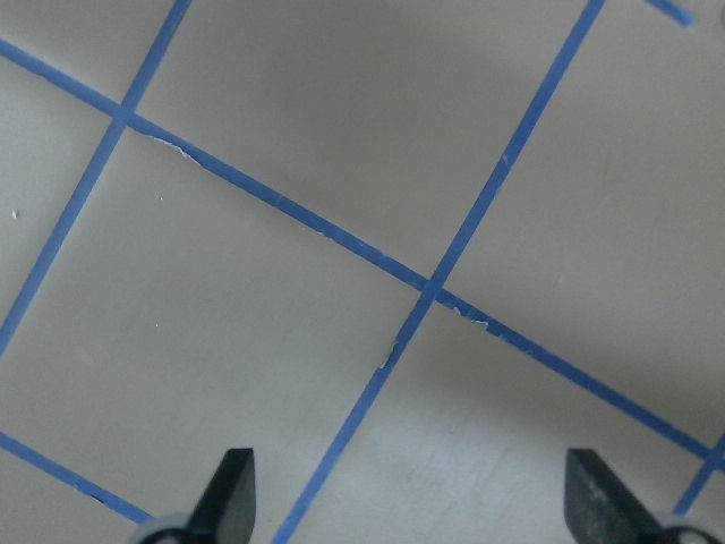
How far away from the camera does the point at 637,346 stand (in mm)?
412

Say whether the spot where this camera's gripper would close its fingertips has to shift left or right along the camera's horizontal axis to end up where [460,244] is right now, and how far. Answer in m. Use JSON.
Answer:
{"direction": "right", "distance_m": 0.059}

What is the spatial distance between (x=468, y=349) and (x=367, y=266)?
10.1 centimetres

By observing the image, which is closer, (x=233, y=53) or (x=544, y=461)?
(x=233, y=53)

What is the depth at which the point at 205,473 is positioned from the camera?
406 millimetres

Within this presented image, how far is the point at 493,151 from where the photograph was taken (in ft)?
1.306

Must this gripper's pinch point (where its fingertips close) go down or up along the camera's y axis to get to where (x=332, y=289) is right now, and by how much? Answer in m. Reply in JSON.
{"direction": "up", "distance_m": 0.044}

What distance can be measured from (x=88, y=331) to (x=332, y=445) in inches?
8.05

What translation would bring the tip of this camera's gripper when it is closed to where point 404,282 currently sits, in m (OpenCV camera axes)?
(0.017, -0.050, 0.240)

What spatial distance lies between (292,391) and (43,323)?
19.4cm

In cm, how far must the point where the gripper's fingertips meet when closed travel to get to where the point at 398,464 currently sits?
26.7

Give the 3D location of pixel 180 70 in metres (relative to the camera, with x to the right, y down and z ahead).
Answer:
(-0.137, -0.147, 0.385)

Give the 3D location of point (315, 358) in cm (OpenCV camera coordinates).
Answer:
(-4.0, 6.7, 40.3)

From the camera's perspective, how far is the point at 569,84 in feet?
1.301

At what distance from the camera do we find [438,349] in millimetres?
406

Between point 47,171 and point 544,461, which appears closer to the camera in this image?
point 47,171

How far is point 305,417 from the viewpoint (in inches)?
15.97

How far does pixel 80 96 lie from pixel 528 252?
0.353 m

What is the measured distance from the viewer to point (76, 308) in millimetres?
394

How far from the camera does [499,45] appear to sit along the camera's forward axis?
394mm

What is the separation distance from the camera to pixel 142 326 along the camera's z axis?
1.301 ft

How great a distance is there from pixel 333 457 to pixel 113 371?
0.180m

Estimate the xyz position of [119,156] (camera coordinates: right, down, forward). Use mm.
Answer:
(-184, -84, 387)

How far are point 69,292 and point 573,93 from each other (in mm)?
409
